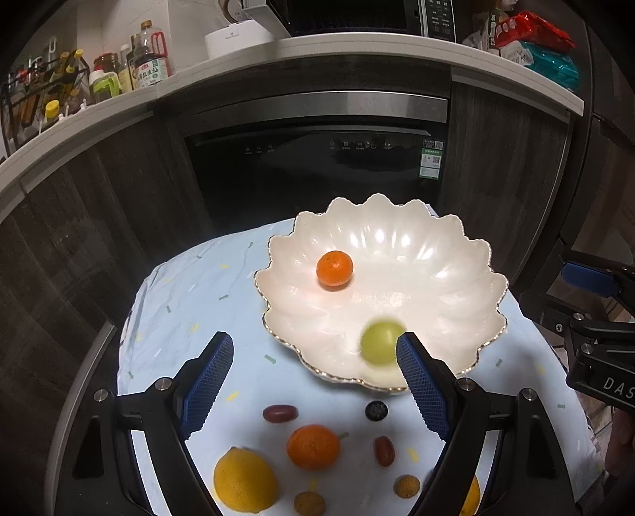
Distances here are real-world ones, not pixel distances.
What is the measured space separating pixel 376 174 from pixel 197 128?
0.424 meters

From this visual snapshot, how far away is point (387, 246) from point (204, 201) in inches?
20.29

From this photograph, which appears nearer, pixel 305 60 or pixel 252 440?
pixel 252 440

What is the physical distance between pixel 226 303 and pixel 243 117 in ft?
1.259

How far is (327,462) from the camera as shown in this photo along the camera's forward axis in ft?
0.508

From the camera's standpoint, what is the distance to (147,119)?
38.3 cm

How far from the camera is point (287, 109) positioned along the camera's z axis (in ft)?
1.323

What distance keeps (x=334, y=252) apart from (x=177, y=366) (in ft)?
0.800

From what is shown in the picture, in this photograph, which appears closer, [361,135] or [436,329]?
[436,329]

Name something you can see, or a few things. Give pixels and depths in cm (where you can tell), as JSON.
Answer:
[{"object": "black built-in dishwasher", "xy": [318, 171], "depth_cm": 49.5}, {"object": "small mandarin", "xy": [334, 269], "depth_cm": 28.6}, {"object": "lemon", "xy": [245, 484]}, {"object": "white scalloped bowl", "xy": [421, 254], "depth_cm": 32.8}, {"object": "green round fruit", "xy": [379, 343], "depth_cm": 20.7}, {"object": "dark berry", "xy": [376, 410], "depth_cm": 19.6}]

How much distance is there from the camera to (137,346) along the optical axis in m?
0.261

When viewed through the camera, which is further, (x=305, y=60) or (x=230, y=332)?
(x=305, y=60)

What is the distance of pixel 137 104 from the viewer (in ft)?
1.069

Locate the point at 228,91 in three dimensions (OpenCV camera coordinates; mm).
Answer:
(-180, -372, 386)

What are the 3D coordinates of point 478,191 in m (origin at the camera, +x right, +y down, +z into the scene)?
(0.363, -0.173, 0.428)

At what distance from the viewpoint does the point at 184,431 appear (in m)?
0.057

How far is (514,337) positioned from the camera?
0.220 metres

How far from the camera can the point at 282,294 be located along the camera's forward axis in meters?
0.275
